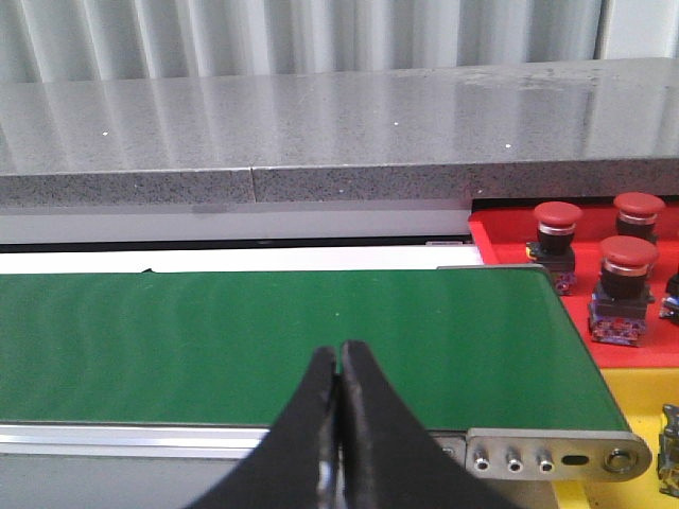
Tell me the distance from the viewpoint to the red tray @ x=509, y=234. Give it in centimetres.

About 53.6 centimetres.

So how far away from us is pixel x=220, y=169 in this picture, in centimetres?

It's about 52.8 centimetres away.

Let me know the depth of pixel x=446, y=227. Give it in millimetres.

Roughly 554 millimetres from the viewpoint.

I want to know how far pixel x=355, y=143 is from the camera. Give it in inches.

I'd say 23.0 inches.

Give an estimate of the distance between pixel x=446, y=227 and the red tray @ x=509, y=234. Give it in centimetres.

Roughly 6.5 centimetres in a straight line.

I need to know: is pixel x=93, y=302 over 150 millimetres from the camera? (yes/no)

Yes

